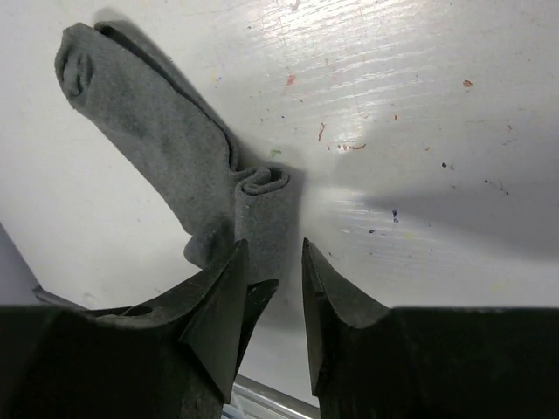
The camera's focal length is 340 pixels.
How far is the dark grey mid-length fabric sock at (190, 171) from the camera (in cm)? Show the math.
Real span ≈ 18.4 cm
Edges: (61, 46), (283, 261)
Span in pixels = √((283 − 61)² + (261 − 46)²) = 309 px
Depth = focal length × real span / span in pixels = 340 × 18.4 / 309 = 20.2 cm
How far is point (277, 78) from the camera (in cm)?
16.0
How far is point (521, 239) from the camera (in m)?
0.134
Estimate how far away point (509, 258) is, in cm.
14.0
